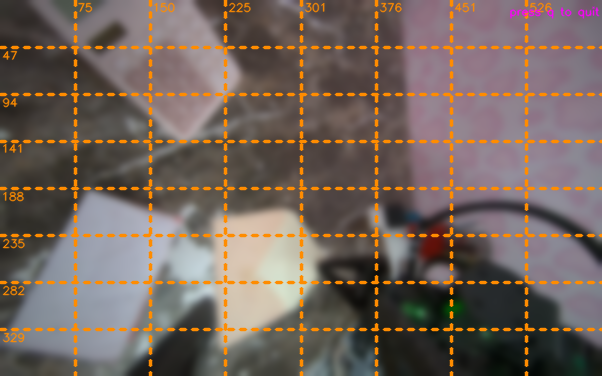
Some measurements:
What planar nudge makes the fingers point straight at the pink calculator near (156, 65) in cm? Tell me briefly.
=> Shift it 13.1cm to the left and 9.6cm up.
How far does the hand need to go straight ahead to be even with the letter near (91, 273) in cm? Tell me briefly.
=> The letter near (91, 273) is 8.0cm ahead.
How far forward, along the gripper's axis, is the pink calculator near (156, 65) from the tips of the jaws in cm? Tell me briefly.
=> Still 17.5cm.
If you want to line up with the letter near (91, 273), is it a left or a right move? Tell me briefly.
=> Left!
